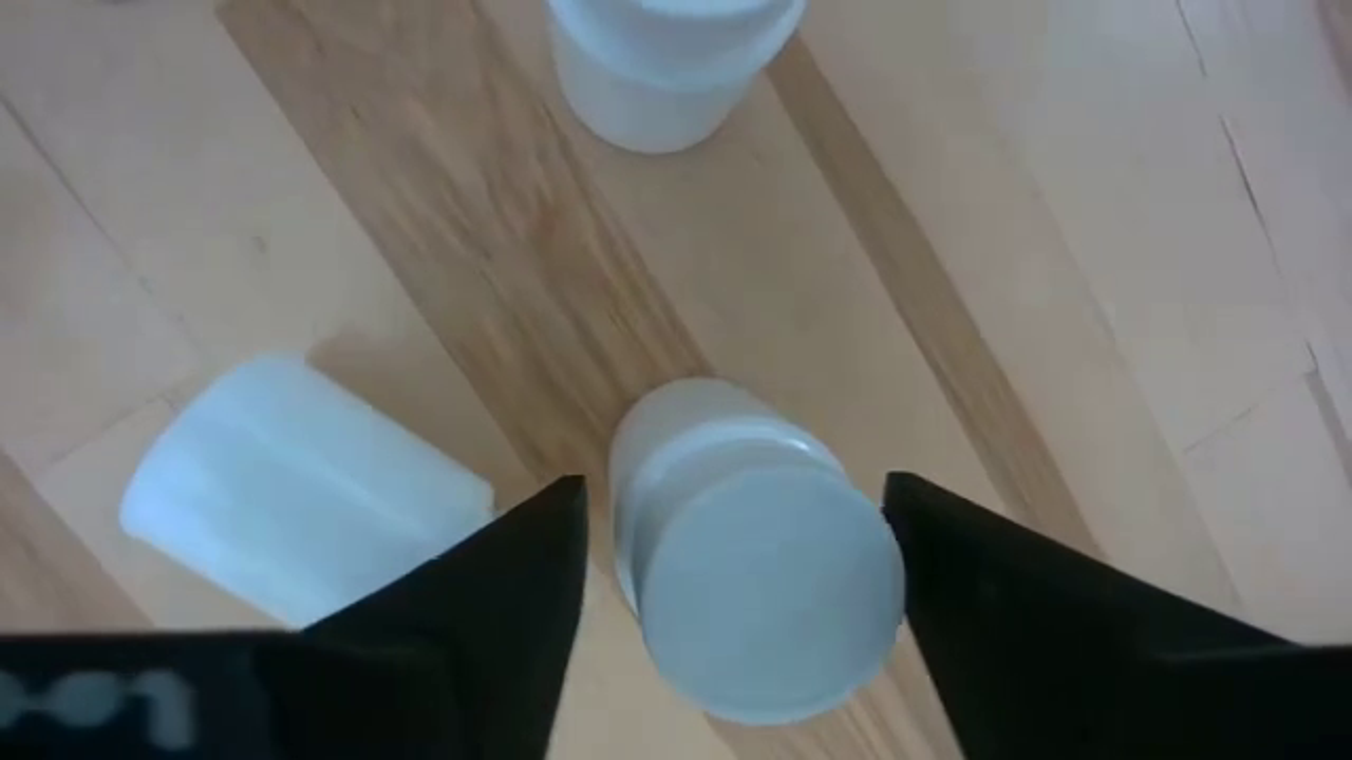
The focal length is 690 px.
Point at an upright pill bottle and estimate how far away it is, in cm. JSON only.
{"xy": [759, 554], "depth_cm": 8.7}
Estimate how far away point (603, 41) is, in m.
0.093
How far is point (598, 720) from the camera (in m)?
0.164
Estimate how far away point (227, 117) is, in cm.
13.6
